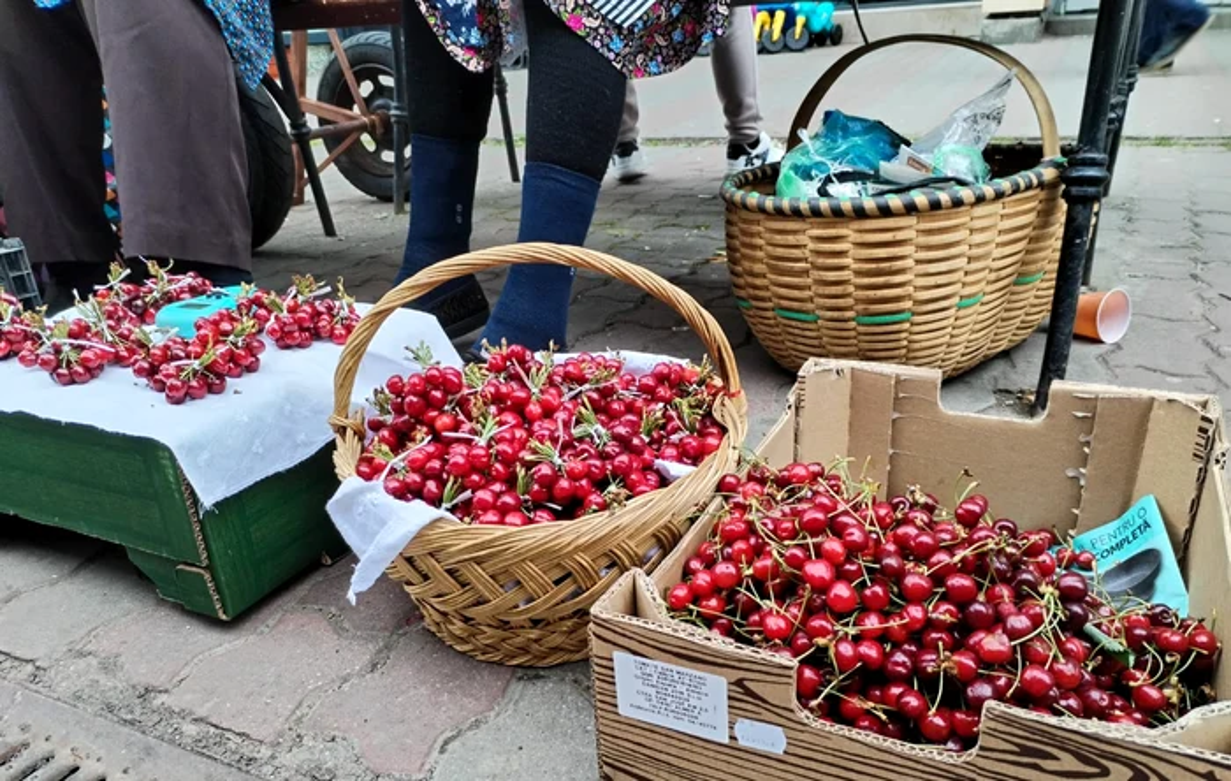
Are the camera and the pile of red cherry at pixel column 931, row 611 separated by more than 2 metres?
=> No.
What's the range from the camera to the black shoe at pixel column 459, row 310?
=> Around 1.6 metres.
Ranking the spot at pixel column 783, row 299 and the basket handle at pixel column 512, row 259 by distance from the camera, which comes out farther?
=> The spot at pixel column 783, row 299.
